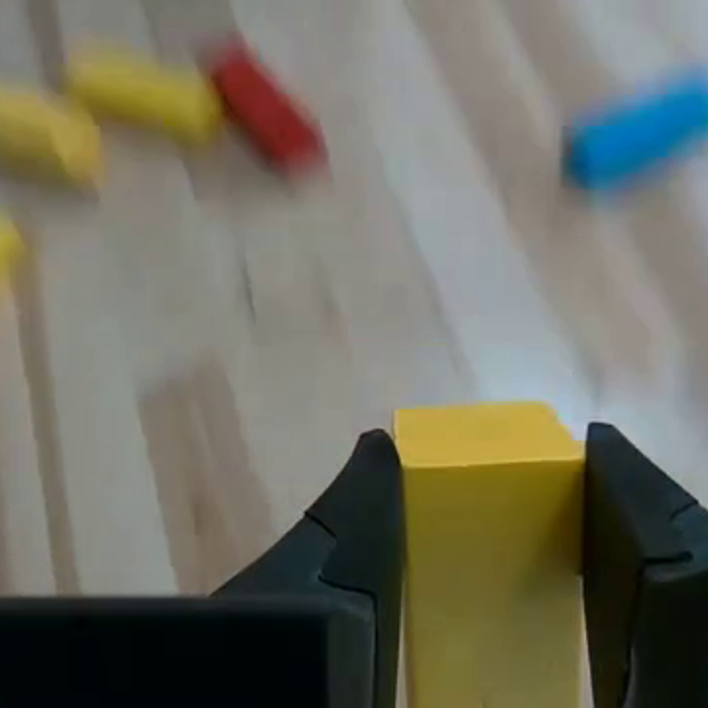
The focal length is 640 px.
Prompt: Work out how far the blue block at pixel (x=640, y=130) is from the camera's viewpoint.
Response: Approximately 29 cm.

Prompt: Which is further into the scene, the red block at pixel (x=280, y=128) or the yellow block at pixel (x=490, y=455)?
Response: The red block is more distant.

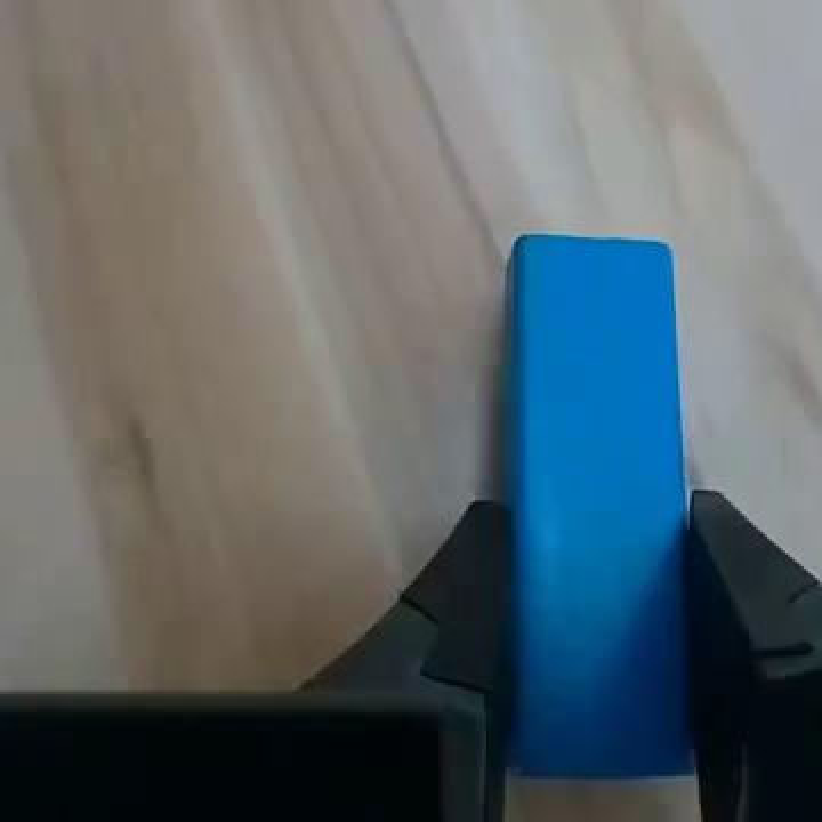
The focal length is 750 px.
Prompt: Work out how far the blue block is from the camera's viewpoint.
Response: Approximately 10 cm.

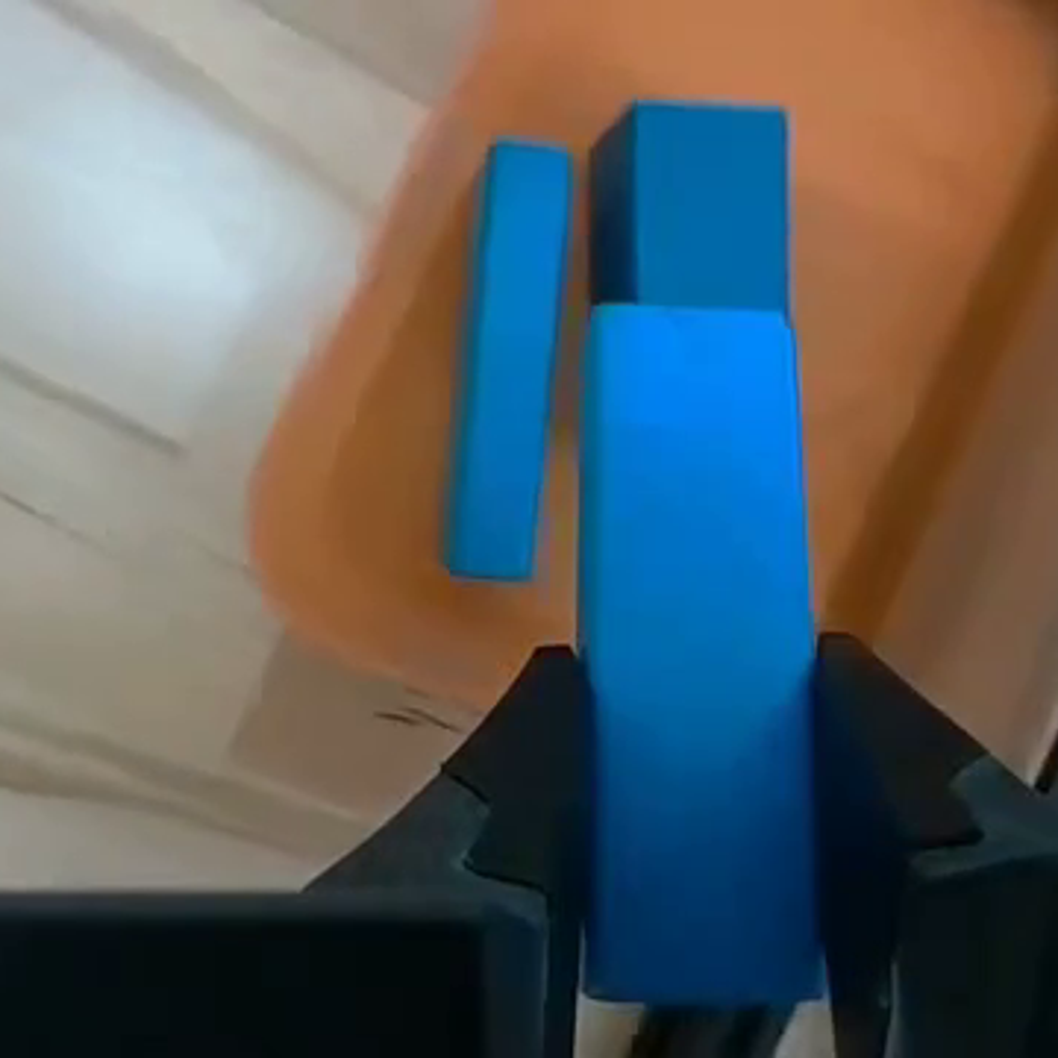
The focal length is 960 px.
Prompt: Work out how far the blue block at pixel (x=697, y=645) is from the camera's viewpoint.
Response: Approximately 10 cm.

